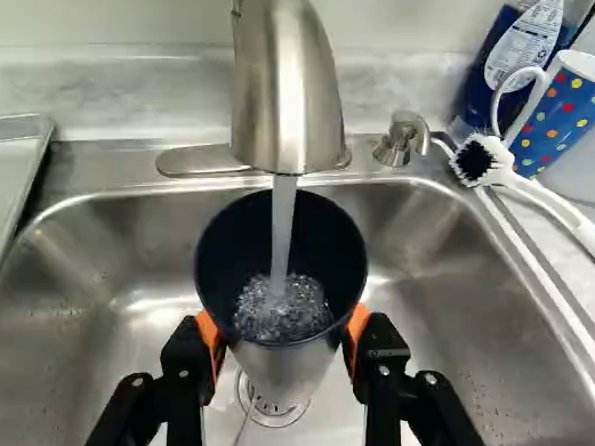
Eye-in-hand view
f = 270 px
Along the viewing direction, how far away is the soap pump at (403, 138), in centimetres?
About 38.6 centimetres.
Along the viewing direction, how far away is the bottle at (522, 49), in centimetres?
About 36.6 centimetres.
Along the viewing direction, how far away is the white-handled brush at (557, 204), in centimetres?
About 35.9 centimetres.
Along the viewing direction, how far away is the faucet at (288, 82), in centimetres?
About 11.5 centimetres.
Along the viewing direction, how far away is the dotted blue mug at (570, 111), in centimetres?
About 32.7 centimetres.
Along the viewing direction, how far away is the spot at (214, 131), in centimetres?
About 41.1 centimetres.
